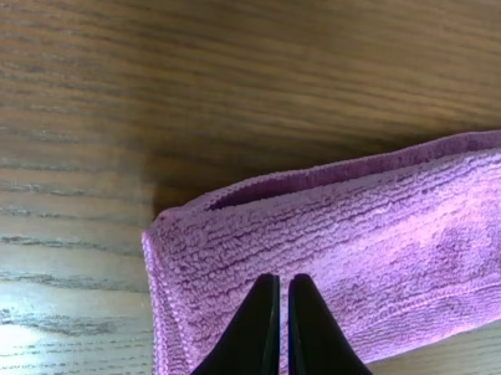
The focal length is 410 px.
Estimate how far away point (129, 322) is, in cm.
17.7
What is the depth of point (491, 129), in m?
0.249
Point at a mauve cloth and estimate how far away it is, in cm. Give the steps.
Pixel: (445, 232)
Opposite edges: (382, 154), (422, 344)
Span in pixels = sqrt((422 - 382)**2 + (344 - 154)**2) = 194 px
Physical span ~ 10.9 cm
Distance from the camera = focal length * physical span / span in pixels = 410 * 10.9 / 194 = 23.0 cm
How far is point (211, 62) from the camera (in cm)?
18.2
